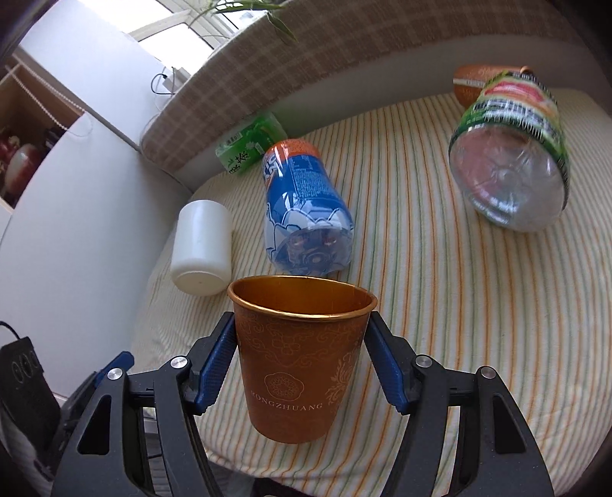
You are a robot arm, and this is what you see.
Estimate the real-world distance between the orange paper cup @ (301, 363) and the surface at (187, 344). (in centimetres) 23.0 cm
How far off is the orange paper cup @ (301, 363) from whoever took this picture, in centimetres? 8.4 cm
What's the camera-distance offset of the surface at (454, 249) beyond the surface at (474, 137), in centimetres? 5.1 cm
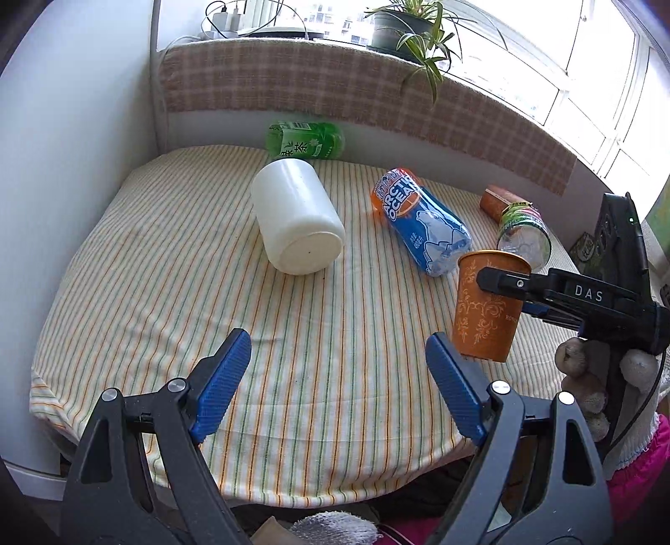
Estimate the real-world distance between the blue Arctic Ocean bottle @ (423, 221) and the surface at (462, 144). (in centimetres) 29.7 cm
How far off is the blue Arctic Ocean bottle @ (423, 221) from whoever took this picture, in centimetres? 24.6 cm
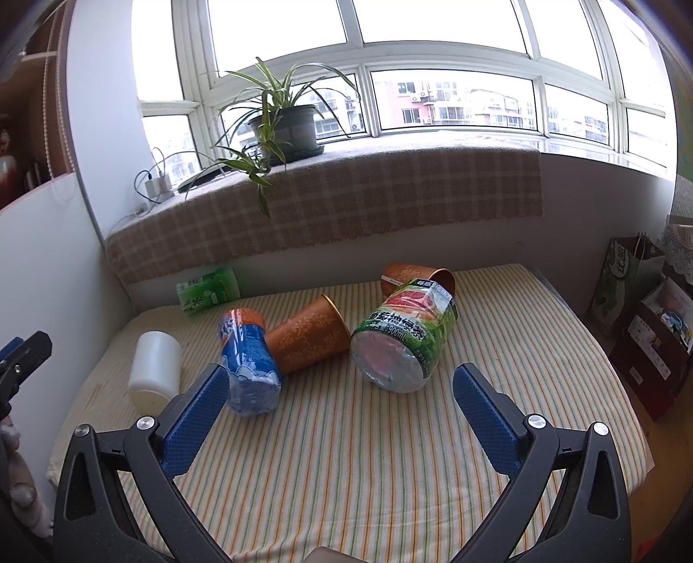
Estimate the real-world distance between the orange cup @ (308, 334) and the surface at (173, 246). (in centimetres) 37.1 cm
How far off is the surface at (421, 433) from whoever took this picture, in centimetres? 21.1 cm
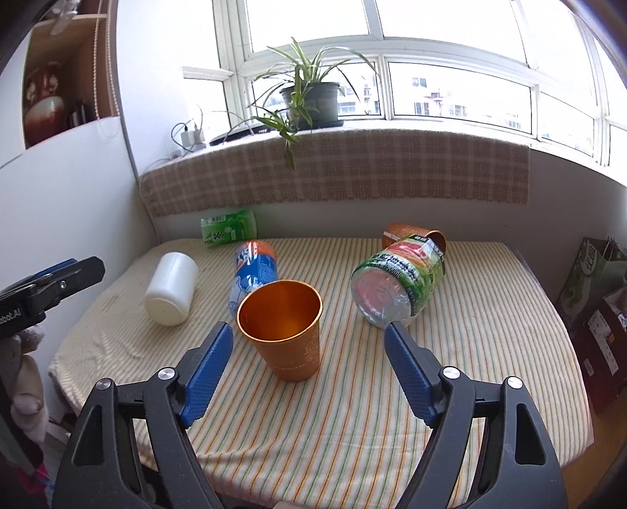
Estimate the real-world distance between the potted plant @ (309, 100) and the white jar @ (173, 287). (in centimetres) 47.6 cm
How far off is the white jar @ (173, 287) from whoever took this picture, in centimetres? 29.0 cm
